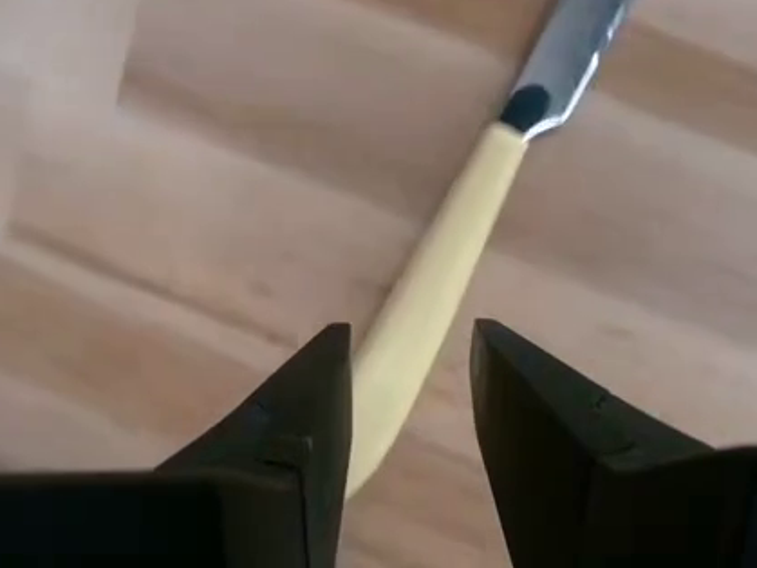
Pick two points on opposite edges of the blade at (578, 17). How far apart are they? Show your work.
Physical size ≈ 1.5 cm
Endpoints: (555, 6), (614, 35)
Size in the image = √((614 − 555)² + (35 − 6)²) = 66 px
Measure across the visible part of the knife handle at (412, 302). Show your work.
Physical size ≈ 1.8 cm
Endpoints: (391, 292), (451, 322)
Size in the image = √((451 − 391)² + (322 − 292)²) = 67 px
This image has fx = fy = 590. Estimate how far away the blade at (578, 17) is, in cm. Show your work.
Depth = focal length × physical size ÷ size in the image = 590 × 1.5 ÷ 66 = 13.4 cm
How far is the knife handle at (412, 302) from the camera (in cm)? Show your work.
Depth = focal length × physical size ÷ size in the image = 590 × 1.8 ÷ 67 = 15.9 cm
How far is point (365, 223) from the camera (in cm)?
15.7
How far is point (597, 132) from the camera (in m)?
0.144
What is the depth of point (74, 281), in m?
0.171
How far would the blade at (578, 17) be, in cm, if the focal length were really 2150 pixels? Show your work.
Depth = focal length × physical size ÷ size in the image = 2150 × 1.5 ÷ 66 = 48.9 cm
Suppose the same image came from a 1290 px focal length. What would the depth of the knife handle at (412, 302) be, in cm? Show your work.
Depth = focal length × physical size ÷ size in the image = 1290 × 1.8 ÷ 67 = 34.7 cm
